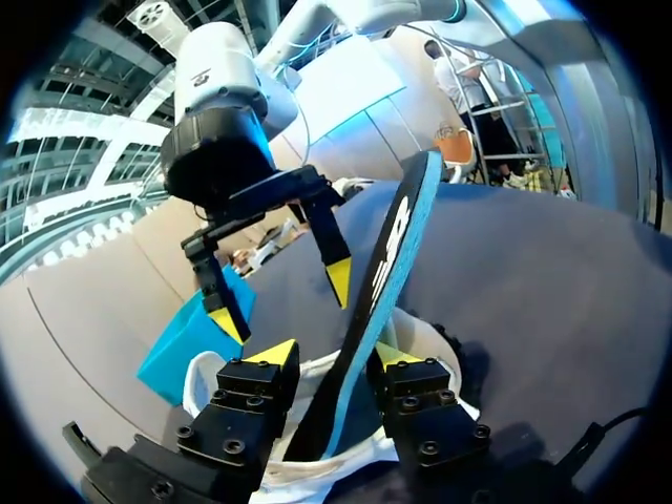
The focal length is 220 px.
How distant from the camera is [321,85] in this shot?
1468mm

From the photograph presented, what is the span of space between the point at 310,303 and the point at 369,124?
197.2 cm

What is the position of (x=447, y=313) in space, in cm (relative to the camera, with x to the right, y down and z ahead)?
(12.9, 6.4, 22.4)

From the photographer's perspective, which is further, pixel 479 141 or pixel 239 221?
pixel 479 141

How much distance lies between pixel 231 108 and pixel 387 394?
166 mm

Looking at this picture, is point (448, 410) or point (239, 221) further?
point (239, 221)

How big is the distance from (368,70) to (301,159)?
1.111 metres

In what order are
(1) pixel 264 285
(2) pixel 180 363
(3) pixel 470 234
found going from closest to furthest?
(3) pixel 470 234
(2) pixel 180 363
(1) pixel 264 285

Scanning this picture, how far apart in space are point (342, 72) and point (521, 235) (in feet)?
6.222

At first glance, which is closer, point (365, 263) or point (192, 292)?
point (365, 263)

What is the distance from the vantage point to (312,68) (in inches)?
54.10

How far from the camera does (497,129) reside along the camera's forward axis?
144.1 centimetres

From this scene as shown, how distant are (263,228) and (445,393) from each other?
2344 millimetres

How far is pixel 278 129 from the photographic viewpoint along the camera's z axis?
0.914 feet

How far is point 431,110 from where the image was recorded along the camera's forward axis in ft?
5.129

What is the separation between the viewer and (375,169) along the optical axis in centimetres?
202.7

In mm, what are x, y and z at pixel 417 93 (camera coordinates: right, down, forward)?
(752, -1477, 1507)

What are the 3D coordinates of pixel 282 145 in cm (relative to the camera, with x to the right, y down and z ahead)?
(-52.5, -114.4, 203.2)

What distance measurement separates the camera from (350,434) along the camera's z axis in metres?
0.167

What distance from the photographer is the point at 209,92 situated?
0.410 ft

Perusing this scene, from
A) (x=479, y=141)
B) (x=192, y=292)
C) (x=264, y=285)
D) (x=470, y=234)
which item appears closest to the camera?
(x=470, y=234)

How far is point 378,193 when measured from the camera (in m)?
0.788

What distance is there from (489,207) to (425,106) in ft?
6.117
